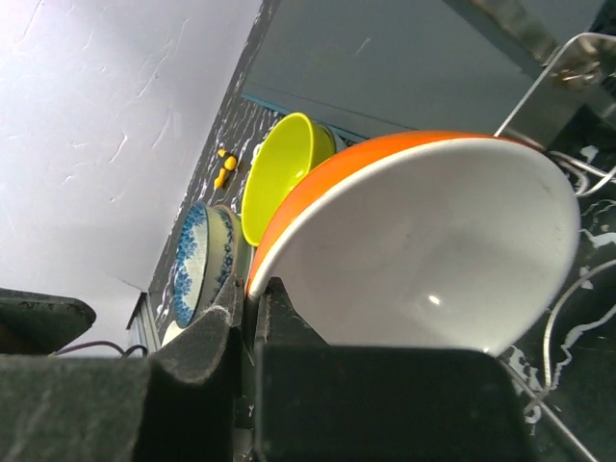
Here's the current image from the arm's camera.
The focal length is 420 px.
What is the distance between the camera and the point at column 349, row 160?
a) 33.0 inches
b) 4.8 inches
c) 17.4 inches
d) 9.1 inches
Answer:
b) 4.8 inches
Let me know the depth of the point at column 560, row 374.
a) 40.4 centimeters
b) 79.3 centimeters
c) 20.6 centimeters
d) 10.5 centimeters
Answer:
c) 20.6 centimeters
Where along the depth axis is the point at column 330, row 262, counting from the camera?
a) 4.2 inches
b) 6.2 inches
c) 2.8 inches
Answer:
b) 6.2 inches
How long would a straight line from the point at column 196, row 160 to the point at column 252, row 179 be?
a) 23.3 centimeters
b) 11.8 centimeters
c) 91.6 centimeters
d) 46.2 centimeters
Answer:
d) 46.2 centimeters
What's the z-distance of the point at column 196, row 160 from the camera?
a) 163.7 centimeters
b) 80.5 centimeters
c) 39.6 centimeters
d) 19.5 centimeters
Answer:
b) 80.5 centimeters
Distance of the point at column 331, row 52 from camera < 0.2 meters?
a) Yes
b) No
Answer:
b) No
